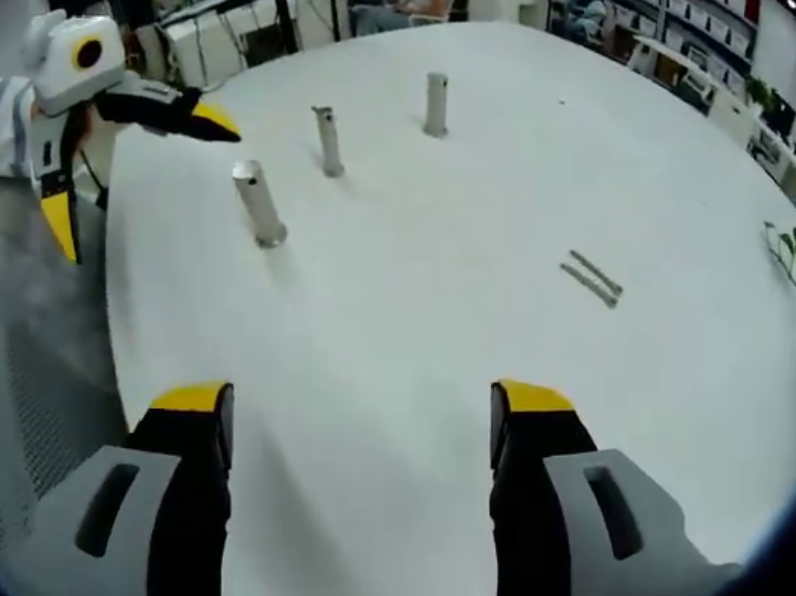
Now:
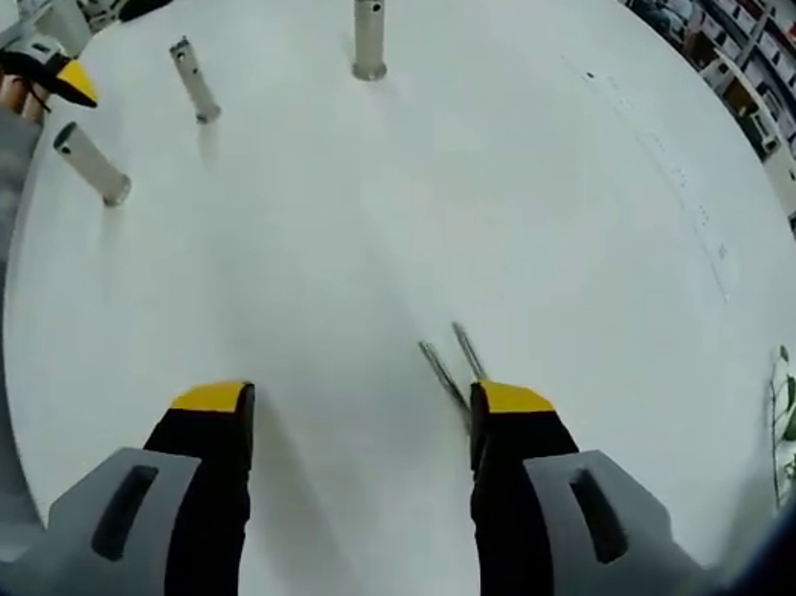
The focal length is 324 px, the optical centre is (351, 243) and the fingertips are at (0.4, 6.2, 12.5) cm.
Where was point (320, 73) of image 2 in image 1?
[404, 136]
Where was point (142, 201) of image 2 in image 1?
[306, 239]
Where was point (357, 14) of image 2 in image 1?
[430, 90]
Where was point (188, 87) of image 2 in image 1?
[325, 146]
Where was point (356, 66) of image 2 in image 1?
[426, 128]
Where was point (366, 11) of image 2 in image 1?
[437, 87]
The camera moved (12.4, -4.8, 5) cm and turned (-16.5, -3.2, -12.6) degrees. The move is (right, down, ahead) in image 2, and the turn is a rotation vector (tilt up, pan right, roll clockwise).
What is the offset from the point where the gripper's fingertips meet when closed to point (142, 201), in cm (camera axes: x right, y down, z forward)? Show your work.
In image 1: (306, 239)
Lens distortion: too large to triangulate
Depth by eye ≈ 17.6 cm
Right of the camera ≈ -13.5 cm
Down from the camera ≈ -2.7 cm
Offset = (right, down, depth) − fingertips = (-13.5, -2.7, 17.6) − (0.4, 6.2, 12.5) = (-13.9, -8.9, 5.1) cm
Between the fingers? no
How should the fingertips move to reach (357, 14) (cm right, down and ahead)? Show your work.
In image 1: (430, 90)
Lens distortion: too large to triangulate
Depth by eye ≈ 17.1 cm
Right of the camera ≈ 0.4 cm
Down from the camera ≈ -14.8 cm
Offset = (right, down, depth) − fingertips = (0.4, -14.8, 17.1) − (0.4, 6.2, 12.5) = (0.0, -21.0, 4.6) cm
Between the fingers? no
